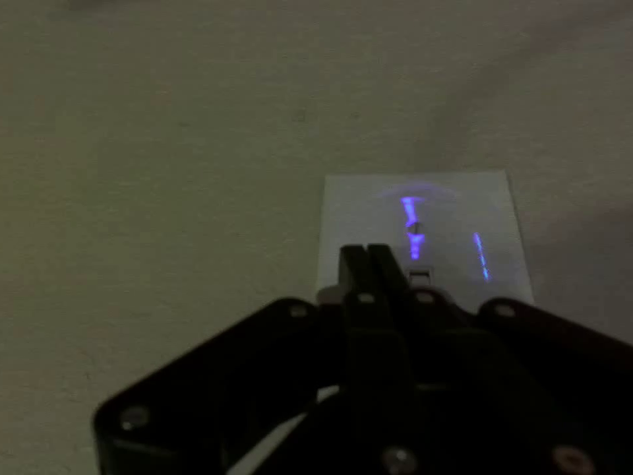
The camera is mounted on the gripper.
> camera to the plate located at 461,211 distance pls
Approximately 0.215 meters.
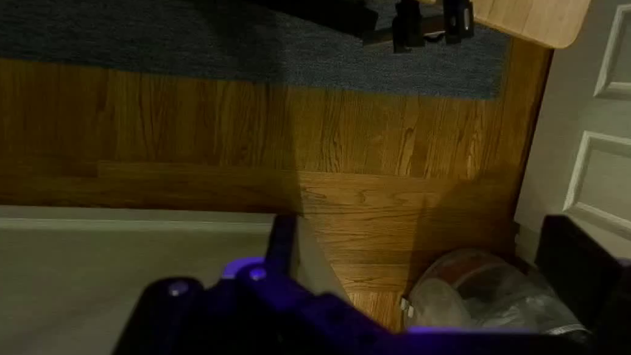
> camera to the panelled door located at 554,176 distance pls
Approximately 1.455 meters.
